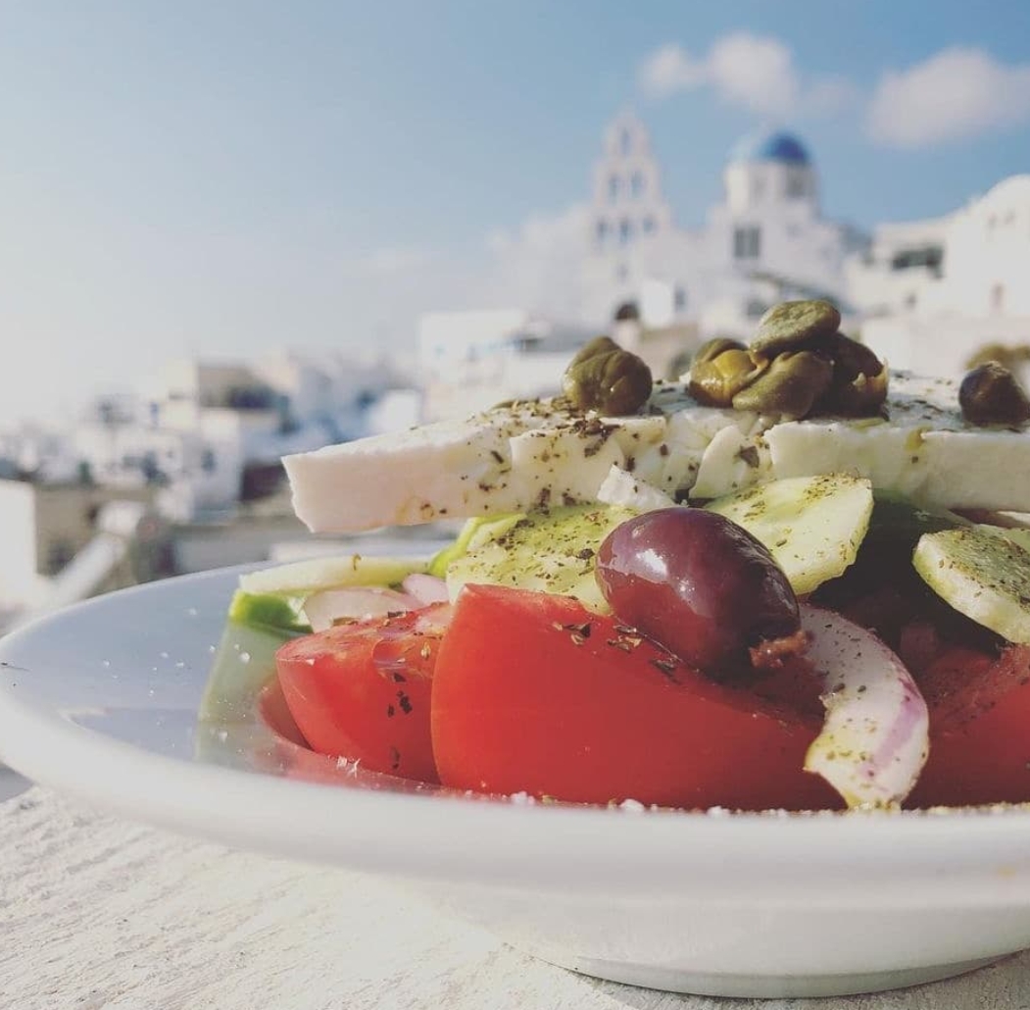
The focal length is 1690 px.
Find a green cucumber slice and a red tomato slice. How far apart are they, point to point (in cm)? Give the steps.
Green cucumber slice: pixel (806, 523), depth ≈ 24.2 cm
Red tomato slice: pixel (603, 715), depth ≈ 21.4 cm
Difference across the image ≈ 3.9 cm
Depth difference = 24.2 - 21.4 = 2.8 cm
Total distance = √(difference across the image² + depth difference²) = √(3.9² + 2.8²) = 4.8 cm
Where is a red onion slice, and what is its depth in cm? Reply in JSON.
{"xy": [864, 713], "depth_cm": 21.2}
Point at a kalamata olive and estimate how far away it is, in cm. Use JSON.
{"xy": [697, 586], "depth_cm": 21.6}
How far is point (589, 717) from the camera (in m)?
0.214
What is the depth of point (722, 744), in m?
0.213
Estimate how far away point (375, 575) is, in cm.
30.0
